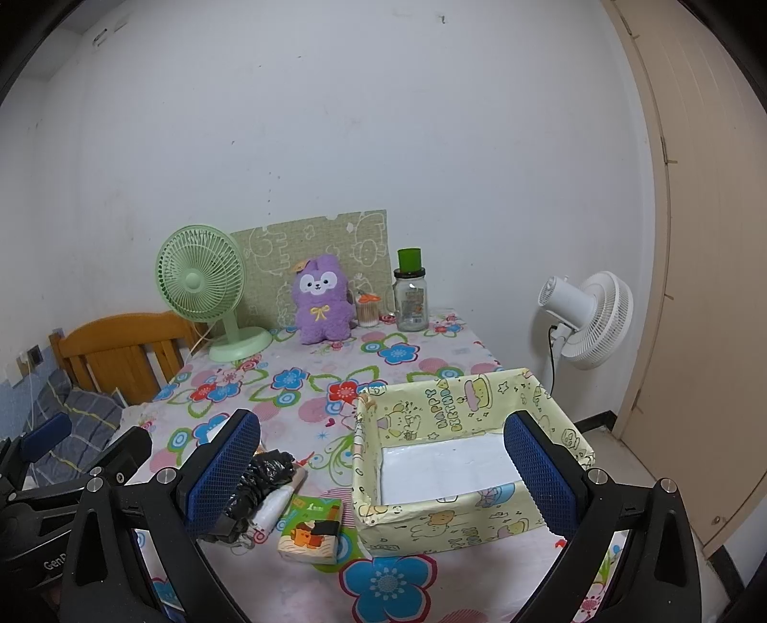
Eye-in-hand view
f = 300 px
Measured in real life, the narrower of the box at [312, 520] and the purple plush toy is the box.
Pushing the purple plush toy to the box at [312, 520] moves it, in depth from the camera, closer
The green desk fan is the target; the vertical direction the box at [312, 520] needs to travel in the image is up.
Horizontal move in the image needed to bring the wooden bed headboard at [134, 331] to the purple plush toy: right.
If the green patterned board at [355, 236] were picked up and set down at the green desk fan, it would have traveled across the image to the left.
